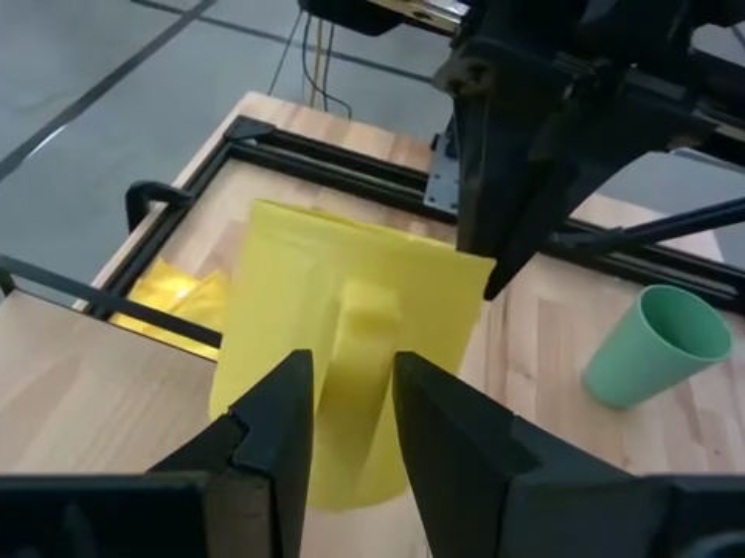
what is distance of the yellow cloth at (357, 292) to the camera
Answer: 13 cm.
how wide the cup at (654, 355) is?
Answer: 8 cm.
